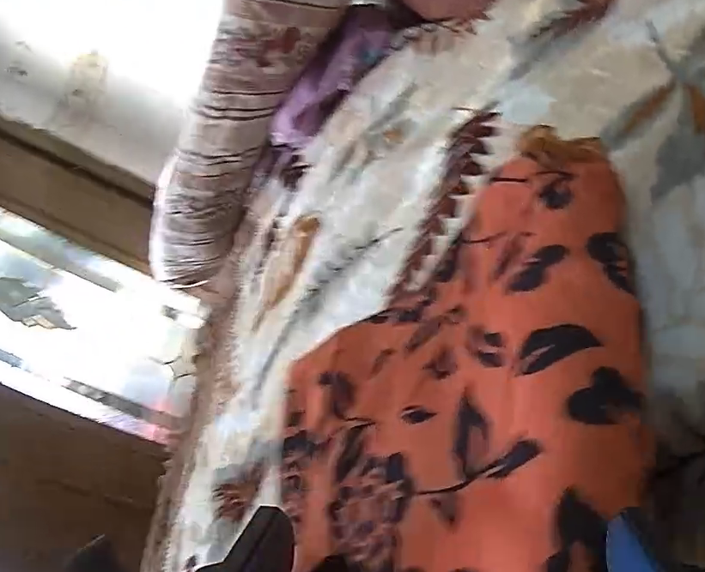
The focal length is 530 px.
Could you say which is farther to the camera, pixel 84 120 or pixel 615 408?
pixel 84 120

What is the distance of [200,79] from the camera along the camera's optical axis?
596mm

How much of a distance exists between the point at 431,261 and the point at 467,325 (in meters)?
0.163

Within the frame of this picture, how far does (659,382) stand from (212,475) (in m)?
0.498

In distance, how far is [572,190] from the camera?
19.8 centimetres

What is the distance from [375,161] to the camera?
0.547 metres

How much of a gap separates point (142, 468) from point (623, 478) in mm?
1074

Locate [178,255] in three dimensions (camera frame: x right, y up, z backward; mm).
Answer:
(-300, 59, -875)

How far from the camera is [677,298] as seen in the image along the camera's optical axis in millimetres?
191

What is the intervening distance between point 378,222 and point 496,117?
0.145m

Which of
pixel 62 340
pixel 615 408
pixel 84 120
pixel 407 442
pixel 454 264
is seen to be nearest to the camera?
pixel 615 408

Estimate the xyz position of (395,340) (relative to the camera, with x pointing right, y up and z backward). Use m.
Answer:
(0.022, -0.028, -0.268)

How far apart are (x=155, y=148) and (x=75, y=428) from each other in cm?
72.4

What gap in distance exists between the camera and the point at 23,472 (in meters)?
0.866

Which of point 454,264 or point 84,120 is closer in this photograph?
point 454,264

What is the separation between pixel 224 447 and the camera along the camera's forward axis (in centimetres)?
55.8

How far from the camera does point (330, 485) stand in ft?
0.837

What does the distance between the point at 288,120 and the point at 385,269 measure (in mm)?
326

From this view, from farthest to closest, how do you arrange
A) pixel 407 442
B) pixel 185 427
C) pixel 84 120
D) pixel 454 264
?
pixel 84 120 > pixel 185 427 > pixel 454 264 > pixel 407 442

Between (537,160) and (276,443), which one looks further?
(276,443)

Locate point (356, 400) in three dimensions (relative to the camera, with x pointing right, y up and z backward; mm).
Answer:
(2, -60, -273)

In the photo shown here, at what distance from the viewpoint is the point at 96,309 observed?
3.635 ft

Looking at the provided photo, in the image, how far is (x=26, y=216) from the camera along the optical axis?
1.077 m
